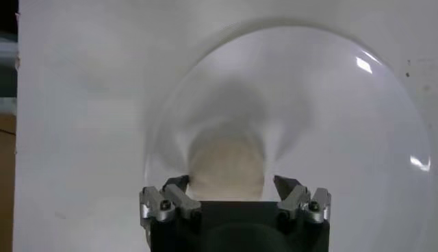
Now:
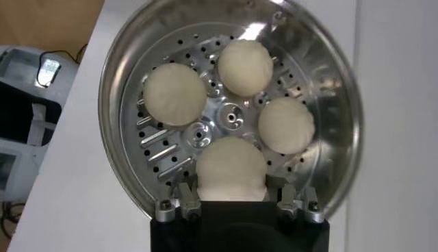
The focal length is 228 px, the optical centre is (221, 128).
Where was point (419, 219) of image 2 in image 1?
out of view
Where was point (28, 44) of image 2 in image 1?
out of view
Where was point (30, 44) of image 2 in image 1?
out of view
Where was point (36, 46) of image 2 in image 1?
out of view
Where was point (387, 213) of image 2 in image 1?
out of view
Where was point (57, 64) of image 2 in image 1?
out of view
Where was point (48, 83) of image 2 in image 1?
out of view
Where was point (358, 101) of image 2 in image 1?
out of view
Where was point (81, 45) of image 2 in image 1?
out of view
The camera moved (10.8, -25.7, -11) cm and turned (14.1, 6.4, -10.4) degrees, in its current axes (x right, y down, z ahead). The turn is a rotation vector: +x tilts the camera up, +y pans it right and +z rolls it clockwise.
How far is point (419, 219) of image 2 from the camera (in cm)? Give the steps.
Same point in image 1: out of view, so can't triangulate
Estimated depth ≈ 38.1 cm
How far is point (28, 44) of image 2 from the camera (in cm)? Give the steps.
Same point in image 1: out of view, so can't triangulate
Estimated depth ≈ 113.9 cm
